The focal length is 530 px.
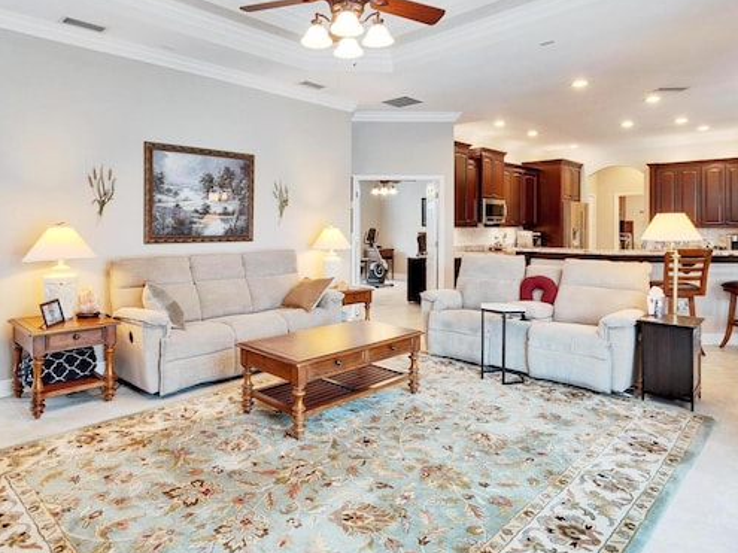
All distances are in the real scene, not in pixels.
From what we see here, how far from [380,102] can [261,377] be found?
370 cm

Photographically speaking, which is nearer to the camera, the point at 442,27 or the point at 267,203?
the point at 442,27

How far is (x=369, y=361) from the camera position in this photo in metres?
3.67

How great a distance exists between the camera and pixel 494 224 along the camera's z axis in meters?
8.70

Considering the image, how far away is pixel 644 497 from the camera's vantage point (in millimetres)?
2488

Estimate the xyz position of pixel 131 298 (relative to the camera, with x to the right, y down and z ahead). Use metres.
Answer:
(-2.01, 0.19, 4.55)

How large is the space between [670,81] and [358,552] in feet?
19.1

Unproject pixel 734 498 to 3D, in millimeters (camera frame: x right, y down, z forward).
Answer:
(1746, 1062, 2481)

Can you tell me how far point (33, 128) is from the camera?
423 centimetres

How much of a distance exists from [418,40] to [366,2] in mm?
2000

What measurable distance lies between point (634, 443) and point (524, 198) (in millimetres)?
7337

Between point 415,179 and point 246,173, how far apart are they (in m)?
2.49

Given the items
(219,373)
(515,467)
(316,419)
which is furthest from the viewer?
(219,373)

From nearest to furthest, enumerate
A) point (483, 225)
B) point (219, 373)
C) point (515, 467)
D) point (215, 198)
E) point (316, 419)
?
point (515, 467) → point (316, 419) → point (219, 373) → point (215, 198) → point (483, 225)

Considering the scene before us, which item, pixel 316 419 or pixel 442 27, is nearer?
pixel 316 419

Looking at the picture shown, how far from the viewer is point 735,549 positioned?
2.09 metres

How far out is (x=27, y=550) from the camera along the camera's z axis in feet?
6.95

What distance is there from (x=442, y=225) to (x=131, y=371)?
447 cm

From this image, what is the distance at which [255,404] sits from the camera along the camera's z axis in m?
3.90

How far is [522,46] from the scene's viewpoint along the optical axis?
4553mm

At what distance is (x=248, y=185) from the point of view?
5.67 metres

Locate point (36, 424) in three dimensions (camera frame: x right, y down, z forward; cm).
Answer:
(-221, 98, 357)

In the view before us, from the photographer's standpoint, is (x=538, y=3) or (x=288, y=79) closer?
(x=538, y=3)
